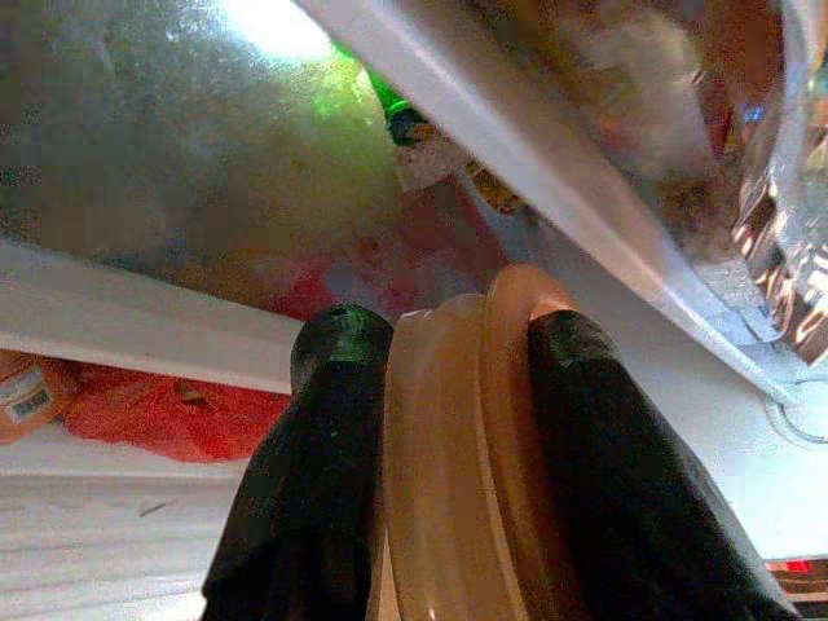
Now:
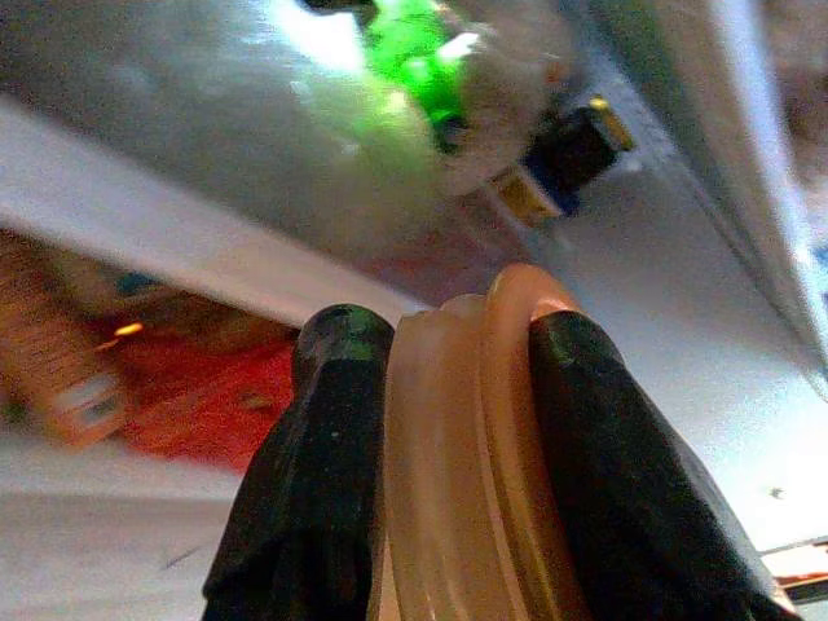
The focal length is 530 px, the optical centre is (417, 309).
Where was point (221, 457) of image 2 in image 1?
[163, 442]
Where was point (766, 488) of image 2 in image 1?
hidden
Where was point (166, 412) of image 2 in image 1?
[104, 401]
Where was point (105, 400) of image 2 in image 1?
[39, 391]
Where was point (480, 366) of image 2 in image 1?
on the gripper
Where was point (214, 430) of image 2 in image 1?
[154, 418]
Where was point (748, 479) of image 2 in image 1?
hidden
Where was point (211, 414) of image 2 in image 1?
[150, 404]
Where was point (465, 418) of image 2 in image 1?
on the gripper
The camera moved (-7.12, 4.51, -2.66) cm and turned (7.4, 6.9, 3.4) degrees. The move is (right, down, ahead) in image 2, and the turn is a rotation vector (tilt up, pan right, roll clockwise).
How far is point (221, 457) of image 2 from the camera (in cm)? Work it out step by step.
Match in image 1: (163, 442)
Lens distortion: small
Corrected for the turn = (163, 442) rotated by (-7.4, -6.9, -3.4) degrees = (77, 549)
Shift in x = 77 - 221 = -144 px
Pixels from centre = 77 - 417 = -340 px
Depth = (focal length * move right - pixels from centre * move ahead) / shift = (530 * (-7.12) - (-340) * (-2.66)) / (-144) = (-3773.6 - 904.4) / (-144) = -4678 / (-144) = 32.5 cm
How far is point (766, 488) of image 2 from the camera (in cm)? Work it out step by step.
Match in image 1: hidden, so can't triangulate
Depth ≈ 41.8 cm
